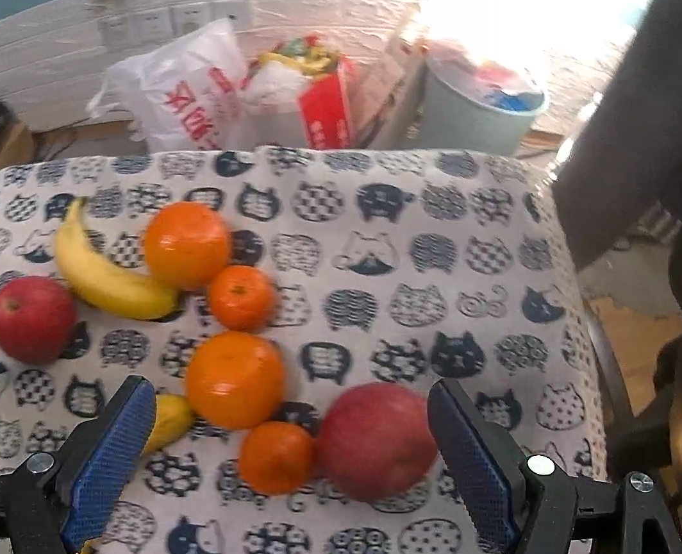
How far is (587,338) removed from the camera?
274 mm

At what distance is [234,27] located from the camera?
0.683 meters

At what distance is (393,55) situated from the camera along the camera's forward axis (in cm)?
69.6

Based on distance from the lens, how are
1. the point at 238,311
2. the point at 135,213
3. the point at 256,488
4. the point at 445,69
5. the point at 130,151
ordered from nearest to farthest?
the point at 256,488
the point at 238,311
the point at 135,213
the point at 445,69
the point at 130,151

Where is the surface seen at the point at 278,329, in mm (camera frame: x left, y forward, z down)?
(46, 286, 38)

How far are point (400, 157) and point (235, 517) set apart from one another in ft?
1.050

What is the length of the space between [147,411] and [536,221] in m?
0.331

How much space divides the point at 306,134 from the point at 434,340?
0.489 m

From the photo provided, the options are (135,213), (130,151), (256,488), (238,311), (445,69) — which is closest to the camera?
(256,488)

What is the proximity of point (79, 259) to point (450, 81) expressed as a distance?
612 millimetres

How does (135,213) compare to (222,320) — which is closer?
(222,320)

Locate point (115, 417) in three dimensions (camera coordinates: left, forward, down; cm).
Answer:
(5.4, 8.1, 3.5)

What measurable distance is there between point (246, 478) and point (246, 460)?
0.013m

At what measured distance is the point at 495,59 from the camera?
582 mm

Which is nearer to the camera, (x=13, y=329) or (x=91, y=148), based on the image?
(x=13, y=329)

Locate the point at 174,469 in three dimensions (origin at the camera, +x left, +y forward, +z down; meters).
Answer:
(0.111, 0.230, 0.133)

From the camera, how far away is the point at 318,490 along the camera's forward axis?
0.768ft

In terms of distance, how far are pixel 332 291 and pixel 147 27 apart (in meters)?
0.757

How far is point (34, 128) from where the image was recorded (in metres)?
0.823

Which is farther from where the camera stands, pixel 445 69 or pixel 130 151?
pixel 130 151

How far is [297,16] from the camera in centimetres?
67.4

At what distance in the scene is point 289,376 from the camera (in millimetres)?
272

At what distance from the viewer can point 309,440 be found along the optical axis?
221mm
